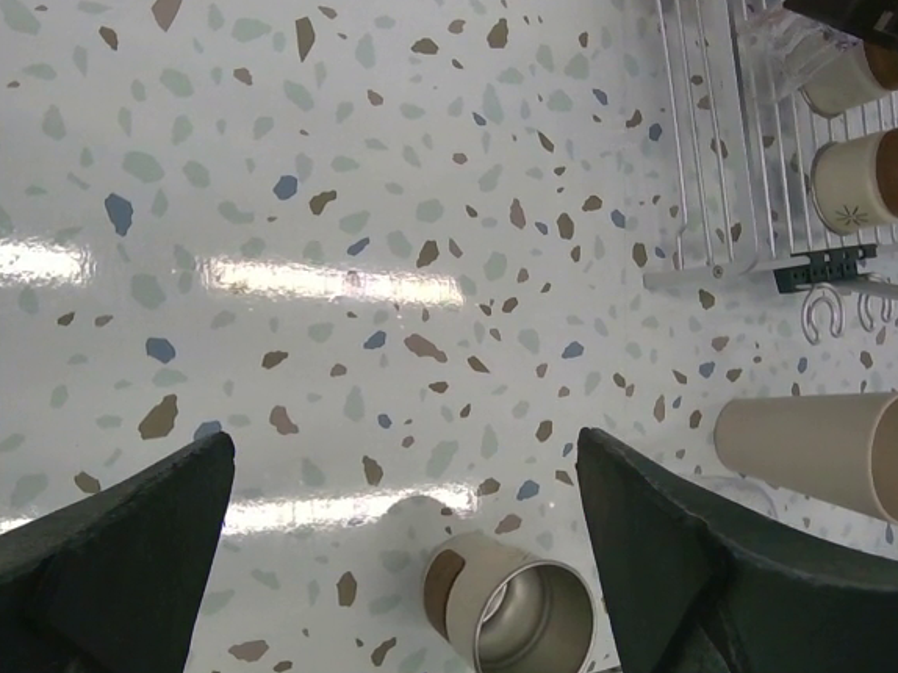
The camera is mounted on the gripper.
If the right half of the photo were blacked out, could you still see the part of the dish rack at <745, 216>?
no
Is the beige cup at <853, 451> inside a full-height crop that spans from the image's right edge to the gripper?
yes
